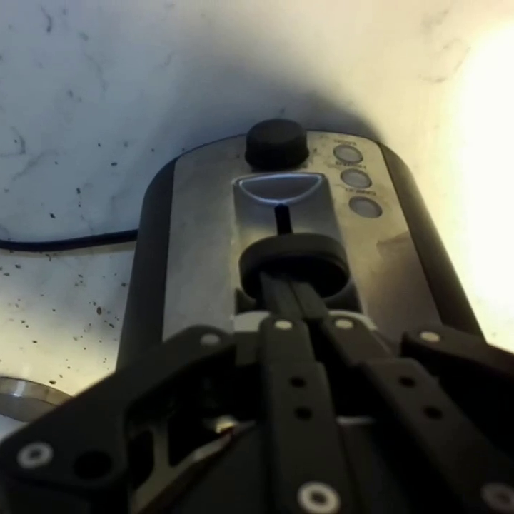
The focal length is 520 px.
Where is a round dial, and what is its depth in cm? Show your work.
Pixel: (277, 143)
Edges: (245, 147), (306, 142)
Apparent size = √((306 - 245)² + (147 - 142)²) = 61 px
Actual size ≈ 2.7 cm
Depth = focal length × actual size / apparent size = 520 × 2.7 / 61 = 23.0 cm
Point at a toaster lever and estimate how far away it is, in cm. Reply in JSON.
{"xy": [296, 243], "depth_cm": 18.1}
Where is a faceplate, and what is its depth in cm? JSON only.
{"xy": [203, 247], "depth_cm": 20.9}
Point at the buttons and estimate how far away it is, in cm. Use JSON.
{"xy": [356, 178], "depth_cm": 23.1}
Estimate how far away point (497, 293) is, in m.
0.35
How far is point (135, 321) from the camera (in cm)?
20.1
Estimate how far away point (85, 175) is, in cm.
30.4
